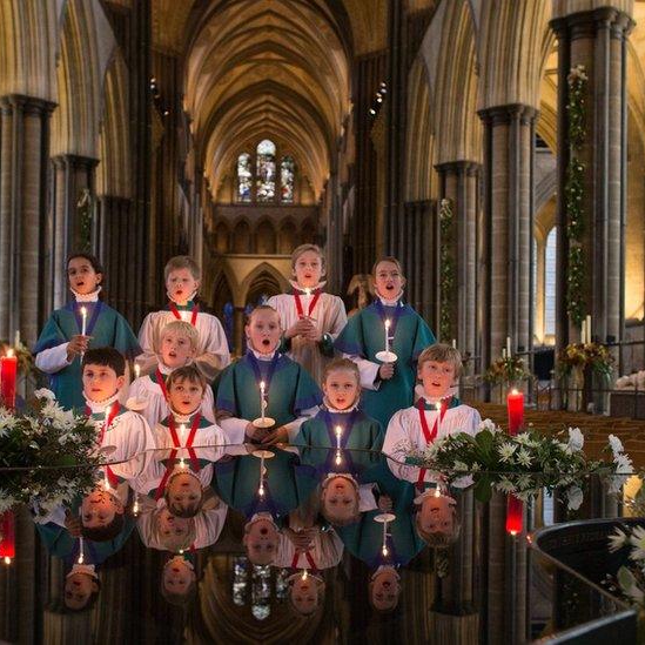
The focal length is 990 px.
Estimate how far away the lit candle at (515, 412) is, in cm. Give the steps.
Opposite edges: (514, 389), (514, 435)
Physical size ≈ 17.4 cm
Apparent size = 435 - 389 = 46 px
Distance = focal length * physical size / apparent size = 990 * 17.4 / 46 = 374.5 cm
